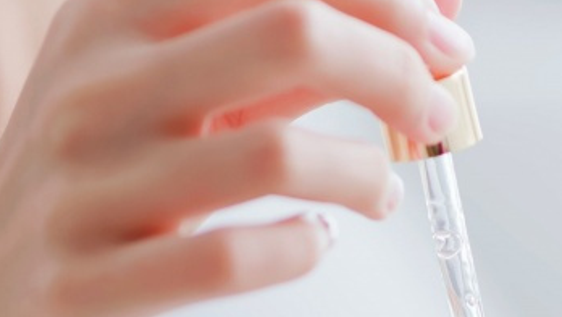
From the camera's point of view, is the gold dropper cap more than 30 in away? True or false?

False.

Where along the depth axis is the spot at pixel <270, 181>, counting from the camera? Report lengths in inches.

17.3

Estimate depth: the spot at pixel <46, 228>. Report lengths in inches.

18.2

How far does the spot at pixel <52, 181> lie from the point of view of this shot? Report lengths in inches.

18.2

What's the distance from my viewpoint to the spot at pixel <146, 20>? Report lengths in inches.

18.4

